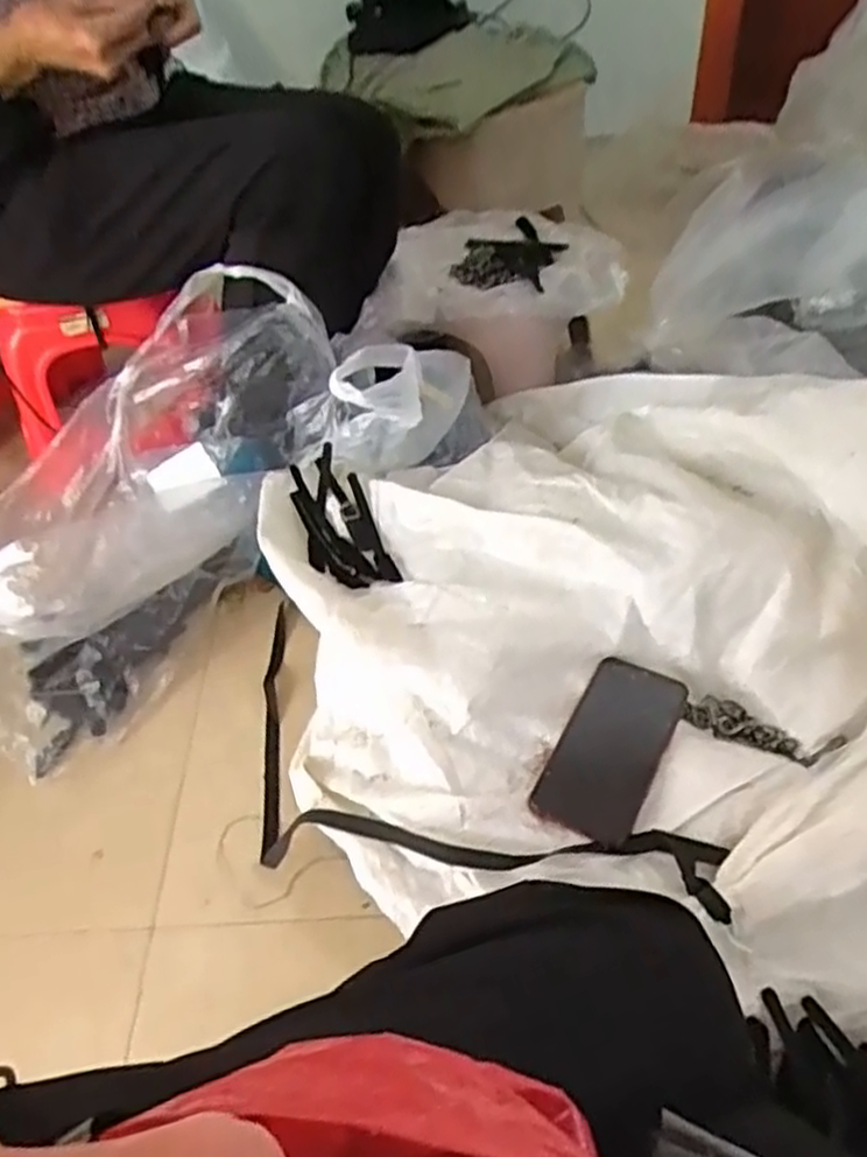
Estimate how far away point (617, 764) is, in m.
0.663
